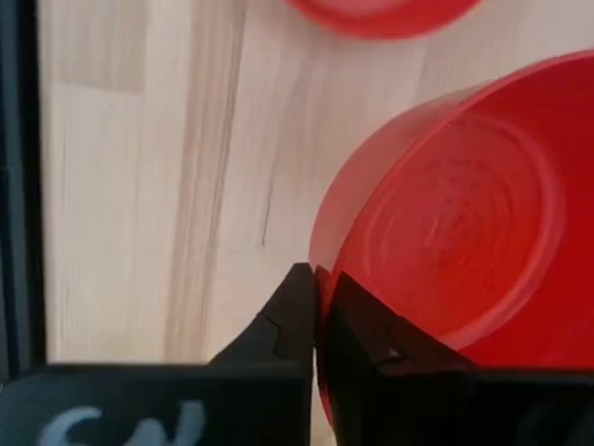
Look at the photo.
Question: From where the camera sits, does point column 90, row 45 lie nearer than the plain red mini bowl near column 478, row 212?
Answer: no

